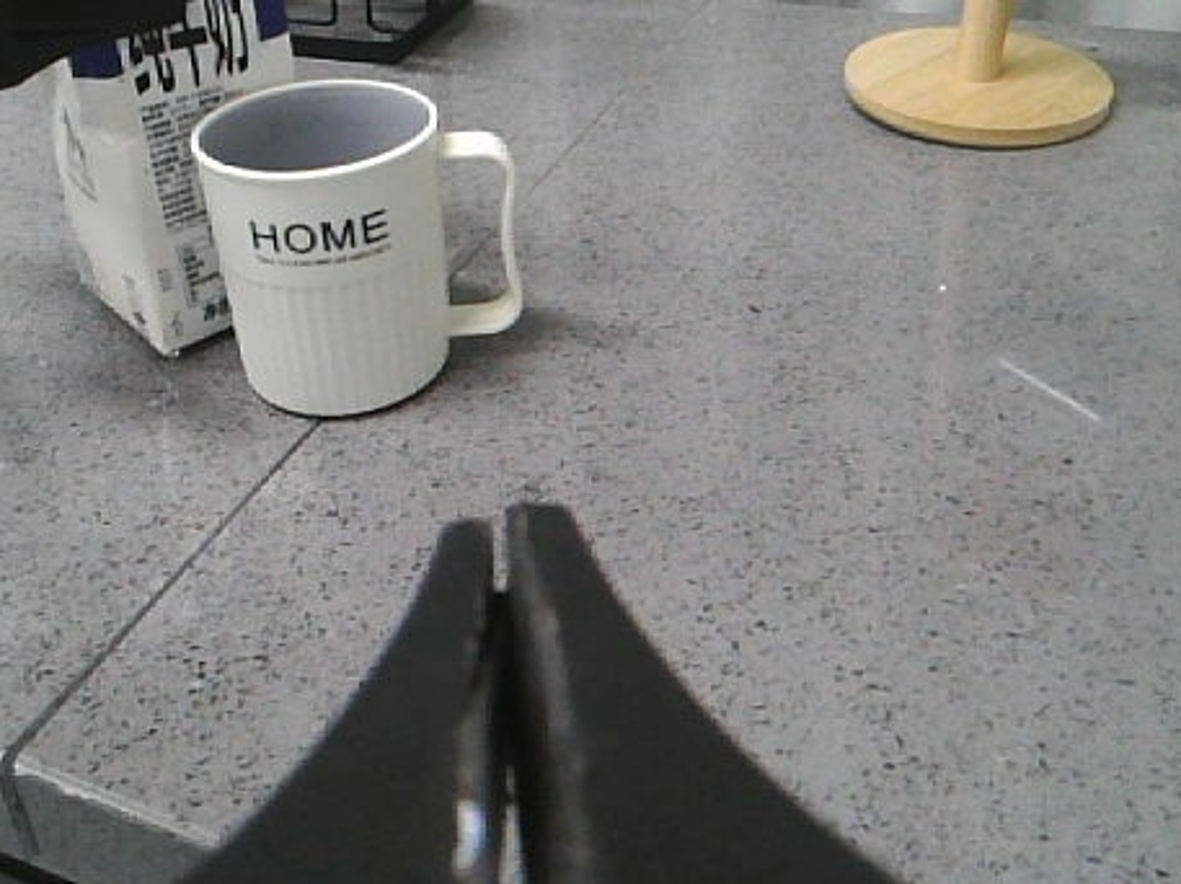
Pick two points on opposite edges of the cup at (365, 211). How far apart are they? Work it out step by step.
Physical size ≈ 11.5 cm
Edge pixels: (335, 81), (408, 394)
Apparent size = √((408 - 335)² + (394 - 81)²) = 321 px
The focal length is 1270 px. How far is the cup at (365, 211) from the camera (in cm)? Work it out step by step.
Distance = focal length · physical size / apparent size = 1270 · 11.5 / 321 = 45.5 cm
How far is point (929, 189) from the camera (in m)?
0.57
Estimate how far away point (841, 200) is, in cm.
56.9
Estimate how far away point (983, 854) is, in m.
0.29
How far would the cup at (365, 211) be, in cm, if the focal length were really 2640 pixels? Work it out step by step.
Distance = focal length · physical size / apparent size = 2640 · 11.5 / 321 = 94.6 cm
